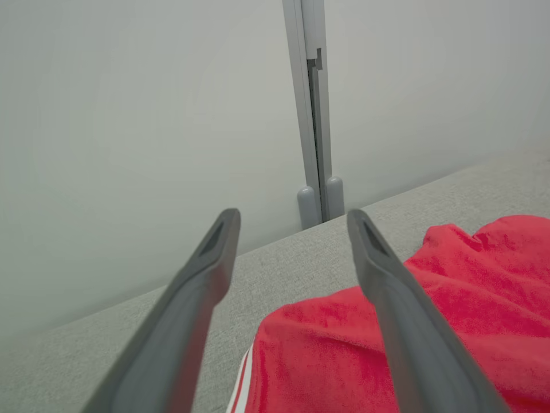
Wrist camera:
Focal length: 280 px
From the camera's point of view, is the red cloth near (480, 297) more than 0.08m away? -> Yes
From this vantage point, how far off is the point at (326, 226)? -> 0.329m
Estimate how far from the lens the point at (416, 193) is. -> 0.348m
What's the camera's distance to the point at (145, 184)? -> 0.481m
